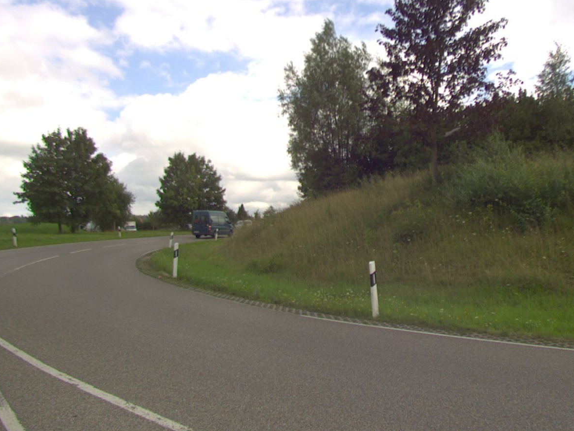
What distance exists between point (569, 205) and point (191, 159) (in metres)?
61.3

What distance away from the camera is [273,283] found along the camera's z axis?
14.8 m

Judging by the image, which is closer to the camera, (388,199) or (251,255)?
(388,199)

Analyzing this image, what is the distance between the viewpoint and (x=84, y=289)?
12944 mm

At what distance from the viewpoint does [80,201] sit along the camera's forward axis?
2100 inches

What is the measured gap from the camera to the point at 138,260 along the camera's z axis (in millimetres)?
23637

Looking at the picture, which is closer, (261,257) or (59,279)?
(59,279)

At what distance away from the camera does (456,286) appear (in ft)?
38.7

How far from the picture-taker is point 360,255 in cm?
1509

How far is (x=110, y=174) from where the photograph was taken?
2155 inches

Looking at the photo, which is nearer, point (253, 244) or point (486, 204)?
point (486, 204)

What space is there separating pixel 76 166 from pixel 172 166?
803 inches

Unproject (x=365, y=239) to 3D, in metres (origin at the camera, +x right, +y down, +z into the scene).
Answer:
(2.58, 0.76, 15.80)

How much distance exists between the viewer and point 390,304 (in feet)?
37.2

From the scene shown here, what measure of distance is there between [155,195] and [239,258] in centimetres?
4994

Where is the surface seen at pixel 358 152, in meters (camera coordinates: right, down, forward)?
(3.84, -3.29, 25.82)

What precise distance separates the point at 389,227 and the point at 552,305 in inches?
265

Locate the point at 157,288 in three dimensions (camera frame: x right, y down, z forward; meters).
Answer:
(-3.42, 1.91, 13.32)

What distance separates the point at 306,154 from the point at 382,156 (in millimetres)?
4585

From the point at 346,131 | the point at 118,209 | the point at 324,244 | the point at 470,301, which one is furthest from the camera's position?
the point at 118,209

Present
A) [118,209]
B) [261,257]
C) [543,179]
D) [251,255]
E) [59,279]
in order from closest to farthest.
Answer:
1. [543,179]
2. [59,279]
3. [261,257]
4. [251,255]
5. [118,209]

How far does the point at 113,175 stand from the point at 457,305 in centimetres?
5086

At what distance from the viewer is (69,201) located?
50.1 meters
